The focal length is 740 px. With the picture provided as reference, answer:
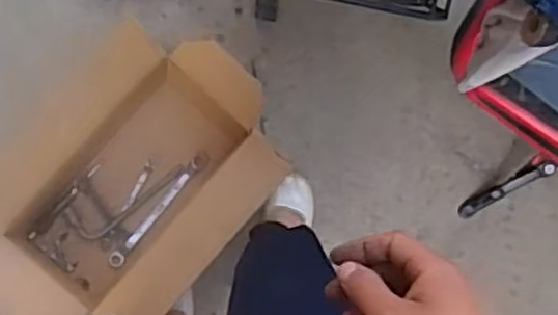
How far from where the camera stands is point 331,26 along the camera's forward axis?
56.04 inches

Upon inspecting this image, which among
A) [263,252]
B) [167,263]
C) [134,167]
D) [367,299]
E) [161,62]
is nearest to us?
[367,299]

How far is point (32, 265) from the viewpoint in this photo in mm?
1147

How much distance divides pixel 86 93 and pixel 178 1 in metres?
0.34

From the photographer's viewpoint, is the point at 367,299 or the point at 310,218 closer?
the point at 367,299

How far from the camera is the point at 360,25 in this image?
55.85 inches

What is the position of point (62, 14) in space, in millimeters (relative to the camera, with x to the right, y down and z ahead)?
(-401, -265, 1350)

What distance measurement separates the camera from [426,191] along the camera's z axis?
1526mm

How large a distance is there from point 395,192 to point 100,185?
0.58 meters

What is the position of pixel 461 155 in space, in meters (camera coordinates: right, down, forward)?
(0.364, -0.005, 1.517)

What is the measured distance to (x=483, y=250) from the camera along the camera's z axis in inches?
60.70

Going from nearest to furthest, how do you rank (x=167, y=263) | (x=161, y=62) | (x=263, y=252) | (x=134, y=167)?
(x=263, y=252) → (x=167, y=263) → (x=161, y=62) → (x=134, y=167)

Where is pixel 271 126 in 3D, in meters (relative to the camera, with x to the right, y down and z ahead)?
(-0.016, -0.061, 1.457)

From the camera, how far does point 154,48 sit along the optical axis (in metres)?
1.20

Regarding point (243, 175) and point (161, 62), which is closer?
point (243, 175)

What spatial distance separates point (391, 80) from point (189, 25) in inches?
15.99

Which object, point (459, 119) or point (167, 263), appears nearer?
point (167, 263)

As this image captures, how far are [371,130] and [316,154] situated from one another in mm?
128

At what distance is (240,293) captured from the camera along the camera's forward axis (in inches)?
34.61

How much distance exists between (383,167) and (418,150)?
8.3 cm

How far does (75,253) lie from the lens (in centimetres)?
135.1

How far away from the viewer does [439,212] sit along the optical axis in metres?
1.53

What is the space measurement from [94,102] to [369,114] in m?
0.55
